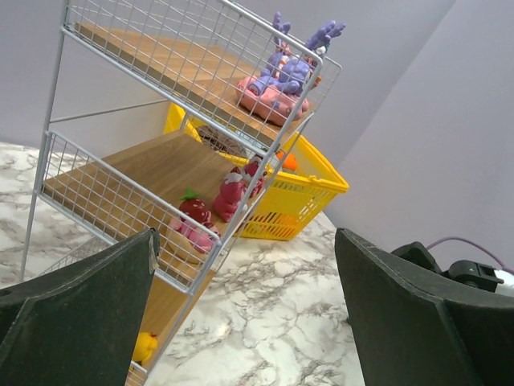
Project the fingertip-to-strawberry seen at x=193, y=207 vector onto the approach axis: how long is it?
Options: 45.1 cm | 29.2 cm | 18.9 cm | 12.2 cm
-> 12.2 cm
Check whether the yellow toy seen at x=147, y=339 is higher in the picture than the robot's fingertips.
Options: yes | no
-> no
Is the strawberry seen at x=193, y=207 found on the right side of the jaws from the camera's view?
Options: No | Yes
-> No
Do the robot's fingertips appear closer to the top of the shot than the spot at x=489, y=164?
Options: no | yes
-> no
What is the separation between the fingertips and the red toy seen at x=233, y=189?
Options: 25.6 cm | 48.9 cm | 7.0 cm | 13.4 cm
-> 25.6 cm
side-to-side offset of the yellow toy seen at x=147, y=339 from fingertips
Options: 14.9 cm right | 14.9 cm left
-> 14.9 cm left
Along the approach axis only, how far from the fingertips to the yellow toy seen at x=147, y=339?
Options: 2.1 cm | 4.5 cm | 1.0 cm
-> 4.5 cm
